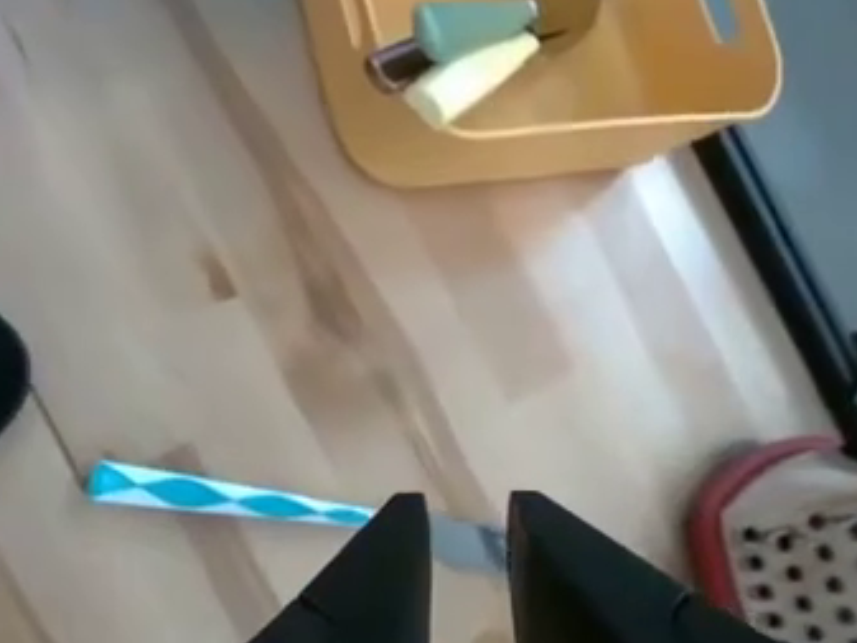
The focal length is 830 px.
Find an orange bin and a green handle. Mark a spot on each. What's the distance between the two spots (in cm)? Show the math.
Orange bin: pixel (672, 72), depth ≈ 41.7 cm
Green handle: pixel (469, 26), depth ≈ 29.3 cm
Difference across the image ≈ 11.7 cm
Depth difference = 41.7 - 29.3 = 12.4 cm
Straight-line distance = √(difference across the image² + depth difference²) = √(11.7² + 12.4²) = 17.0 cm
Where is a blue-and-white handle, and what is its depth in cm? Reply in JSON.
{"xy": [136, 486], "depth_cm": 29.4}
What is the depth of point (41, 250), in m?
0.307
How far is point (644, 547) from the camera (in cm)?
39.0
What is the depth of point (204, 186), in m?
0.338
